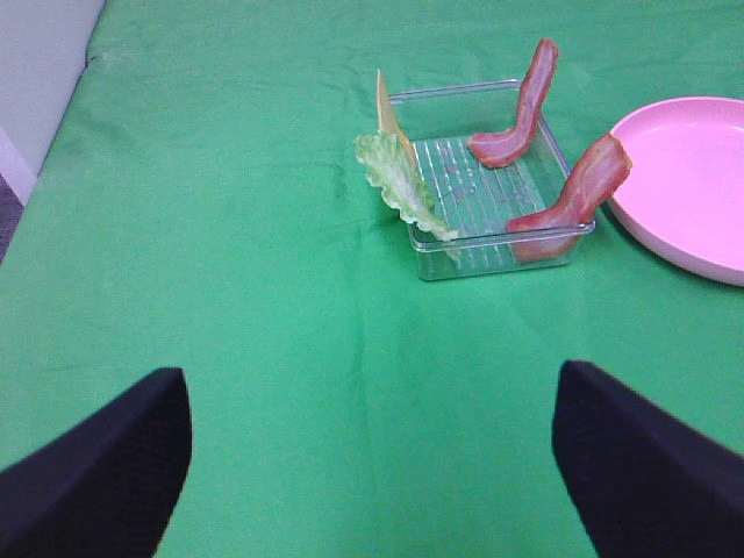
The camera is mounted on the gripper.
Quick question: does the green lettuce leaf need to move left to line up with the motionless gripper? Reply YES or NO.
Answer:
YES.
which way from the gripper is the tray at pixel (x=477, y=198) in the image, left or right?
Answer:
Right.
